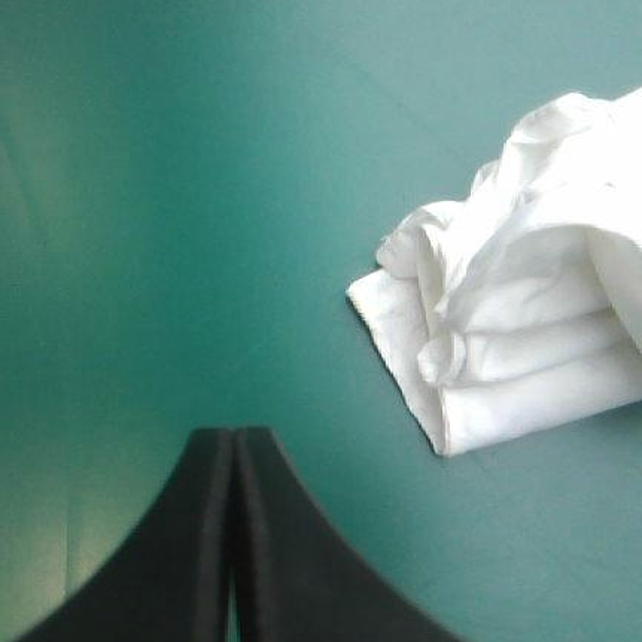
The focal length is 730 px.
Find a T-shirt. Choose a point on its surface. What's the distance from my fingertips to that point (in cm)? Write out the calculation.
Where the fingertips would meet: at (240, 480), depth ≈ 12.0 cm
T-shirt: at (550, 307), depth ≈ 31.1 cm
Forward = object depth - fingertip depth = 31.1 - 12.0 = 19.1 cm
Right of the fingertips ≈ 13.3 cm
Down from the fingertips ≈ -2.3 cm
Distance = √(forward² + right² + down²) = √(19.1² + 13.3² + (-2.3)²) = 23.4 cm
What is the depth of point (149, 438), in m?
0.371
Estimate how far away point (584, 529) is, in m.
0.327
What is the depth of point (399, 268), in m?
0.364
